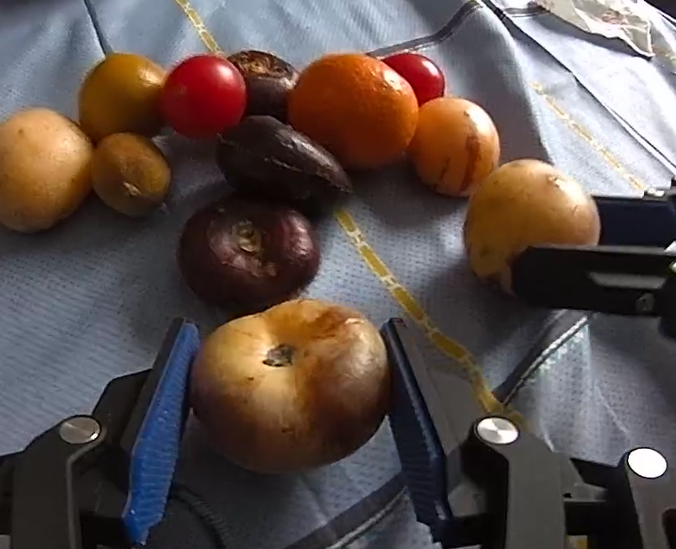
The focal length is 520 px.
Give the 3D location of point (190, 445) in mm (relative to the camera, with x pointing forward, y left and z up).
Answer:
(127, 37, -46)

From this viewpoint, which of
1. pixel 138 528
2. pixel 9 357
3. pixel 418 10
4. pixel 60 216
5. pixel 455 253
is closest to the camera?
pixel 138 528

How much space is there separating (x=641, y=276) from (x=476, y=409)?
67 mm

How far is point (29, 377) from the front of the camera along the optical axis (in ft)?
0.436

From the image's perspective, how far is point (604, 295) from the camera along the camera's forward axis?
12.6cm

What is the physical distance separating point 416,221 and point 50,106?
16.1 centimetres

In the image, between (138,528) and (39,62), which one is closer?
(138,528)

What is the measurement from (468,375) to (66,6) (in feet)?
0.880

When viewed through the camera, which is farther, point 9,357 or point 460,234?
point 460,234

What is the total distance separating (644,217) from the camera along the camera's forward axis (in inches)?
6.29

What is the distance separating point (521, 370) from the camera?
144 mm

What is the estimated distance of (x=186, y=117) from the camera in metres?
0.163

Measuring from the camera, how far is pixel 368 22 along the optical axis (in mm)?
263

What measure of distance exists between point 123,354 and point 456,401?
0.097 meters

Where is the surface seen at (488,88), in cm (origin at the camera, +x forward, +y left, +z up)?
(23.8, -7.7, 9.0)

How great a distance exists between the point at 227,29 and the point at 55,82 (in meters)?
0.092

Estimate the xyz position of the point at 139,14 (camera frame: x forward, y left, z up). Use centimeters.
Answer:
(23.2, 10.3, 13.5)

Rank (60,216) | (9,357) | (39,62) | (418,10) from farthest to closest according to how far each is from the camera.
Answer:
1. (418,10)
2. (39,62)
3. (60,216)
4. (9,357)

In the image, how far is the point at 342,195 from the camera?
6.57 inches

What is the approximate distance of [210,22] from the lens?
0.783 feet

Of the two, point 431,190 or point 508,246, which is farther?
point 431,190

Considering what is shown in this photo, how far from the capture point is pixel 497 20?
0.849ft

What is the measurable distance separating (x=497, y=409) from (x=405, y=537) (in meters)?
0.044
